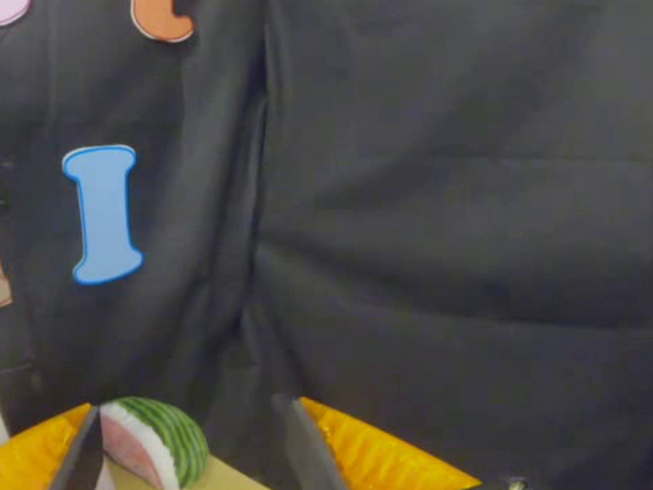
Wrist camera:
**Question:** Between the spot at pixel (x=86, y=276) and the watermelon-slice toy near (x=158, y=439), which is nearer the lens?
**Answer:** the watermelon-slice toy near (x=158, y=439)

**Question:** Which is closer: the spot at pixel (x=208, y=38), the spot at pixel (x=101, y=42)?
**Answer:** the spot at pixel (x=101, y=42)

**Question:** Find the distance between the spot at pixel (x=94, y=78) and the camera. Answer in inches.
**Answer:** 22.8 inches

**Question:** What is the true 3D distance from the spot at pixel (x=101, y=42) to the watermelon-slice toy near (x=158, y=439) in inches?
**Answer:** 28.2 inches

**Question:** Distance from the spot at pixel (x=94, y=78) to the spot at pixel (x=86, y=276) in inches?
**Answer:** 14.8 inches

**Question:** The spot at pixel (x=481, y=356) — depth in inches?
**Answer:** 25.8 inches

**Question:** What is the distance between the camera and the spot at pixel (x=387, y=204) in inches?
**Answer:** 28.3 inches

